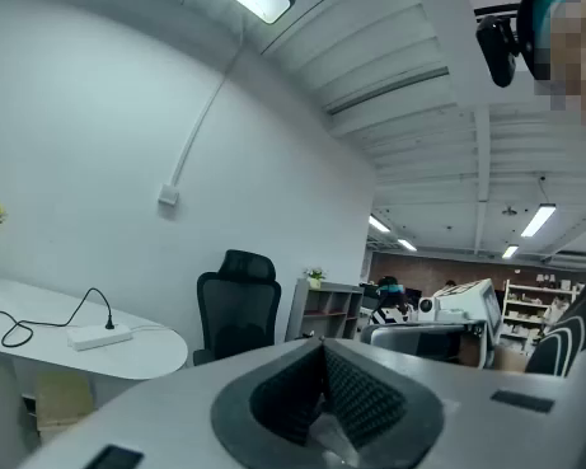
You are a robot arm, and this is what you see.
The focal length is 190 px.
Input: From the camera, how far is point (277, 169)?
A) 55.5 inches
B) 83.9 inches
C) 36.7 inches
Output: A
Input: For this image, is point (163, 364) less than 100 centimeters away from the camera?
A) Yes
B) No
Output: A
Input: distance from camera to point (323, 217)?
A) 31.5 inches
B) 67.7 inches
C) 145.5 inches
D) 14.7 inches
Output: B
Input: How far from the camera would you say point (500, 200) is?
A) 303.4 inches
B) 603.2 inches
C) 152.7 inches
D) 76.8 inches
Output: D
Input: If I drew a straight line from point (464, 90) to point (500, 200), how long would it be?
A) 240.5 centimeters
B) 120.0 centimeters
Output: A
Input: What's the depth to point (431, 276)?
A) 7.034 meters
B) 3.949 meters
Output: B
